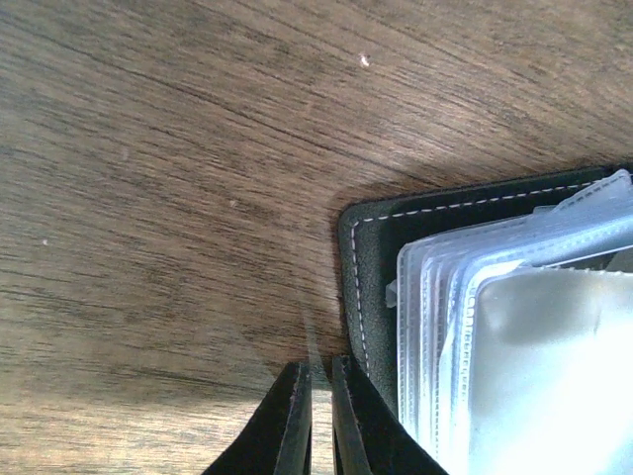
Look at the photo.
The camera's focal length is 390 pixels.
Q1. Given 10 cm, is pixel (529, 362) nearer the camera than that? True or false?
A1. True

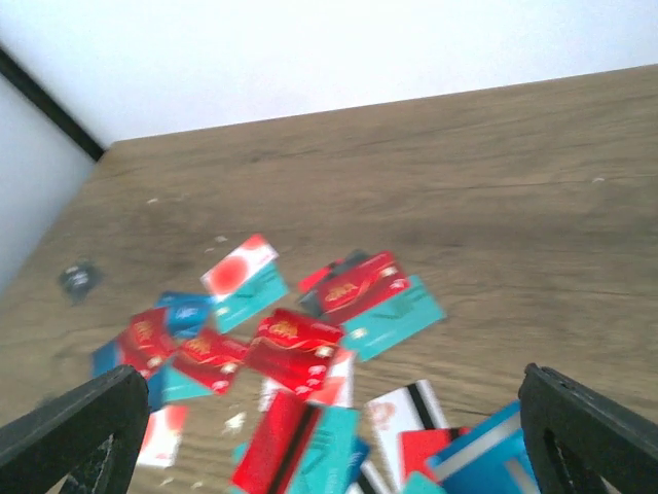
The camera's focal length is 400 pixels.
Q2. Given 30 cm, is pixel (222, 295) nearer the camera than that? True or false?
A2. False

